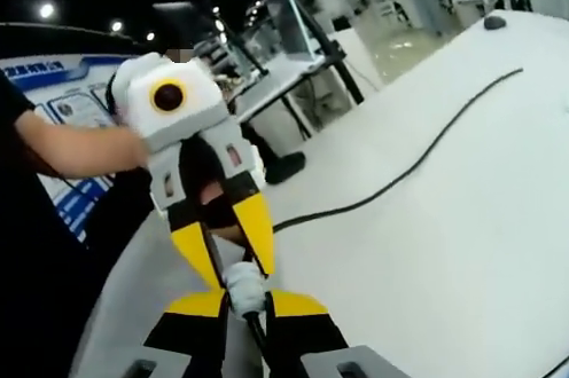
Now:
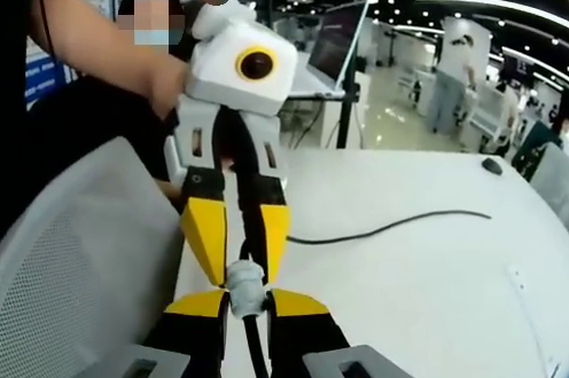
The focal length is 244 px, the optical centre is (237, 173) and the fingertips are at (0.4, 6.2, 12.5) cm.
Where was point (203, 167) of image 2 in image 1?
[177, 202]
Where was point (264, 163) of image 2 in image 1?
[229, 165]
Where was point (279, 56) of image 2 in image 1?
[178, 78]
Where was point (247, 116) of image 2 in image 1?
[204, 134]
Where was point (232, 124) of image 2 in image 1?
[196, 149]
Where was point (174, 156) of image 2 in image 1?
[157, 206]
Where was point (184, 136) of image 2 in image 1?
[157, 187]
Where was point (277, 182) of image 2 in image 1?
[247, 176]
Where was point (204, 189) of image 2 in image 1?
[182, 219]
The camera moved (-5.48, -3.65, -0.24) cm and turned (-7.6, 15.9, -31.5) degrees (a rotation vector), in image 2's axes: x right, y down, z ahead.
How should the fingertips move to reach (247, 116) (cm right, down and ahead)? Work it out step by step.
In image 1: (204, 134)
Lens distortion: small
Without the rotation = (204, 134) rotated by (7.6, -15.9, 31.5) degrees = (170, 65)
Parallax in x = 170 - 247 = -77 px
Pixels from centre = 170 - 237 = -67 px
Depth = (focal length * move right - pixels from centre * move ahead) / parallax = (244 * (-5.48) - (-67) * (-0.24)) / (-77) = (-1337.12 - 16.08) / (-77) = -1353.2 / (-77) = 17.6 cm
Right of the camera ≈ 0.7 cm
Down from the camera ≈ -4.3 cm
Offset = (right, down, depth) - fingertips = (0.7, -4.3, 17.6) - (0.4, 6.2, 12.5) = (0.3, -10.5, 5.1) cm
Would the fingertips close on that exact spot? no
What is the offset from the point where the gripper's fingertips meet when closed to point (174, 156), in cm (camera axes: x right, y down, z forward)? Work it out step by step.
In image 1: (157, 206)
Lens distortion: small
Without the rotation = (157, 206) rotated by (7.6, -15.9, 31.5) degrees = (78, 103)
Parallax in x = 78 - 174 = -96 px
Pixels from centre = 78 - 237 = -159 px
Depth = (focal length * move right - pixels from centre * move ahead) / parallax = (244 * (-5.48) - (-159) * (-0.24)) / (-96) = (-1337.12 - 38.16) / (-96) = -1375.28 / (-96) = 14.3 cm
Right of the camera = (x - centre x) * depth / focal length = (174 - 237) * 14.3 / 244 = -3.7 cm
Down from the camera = (y - centre y) * depth / focal length = (156 - 173) * 14.3 / 244 = -1.0 cm
Offset = (right, down, depth) - fingertips = (-3.7, -1.0, 14.3) - (0.4, 6.2, 12.5) = (-4.1, -7.2, 1.8) cm
Would the fingertips close on that exact spot? no
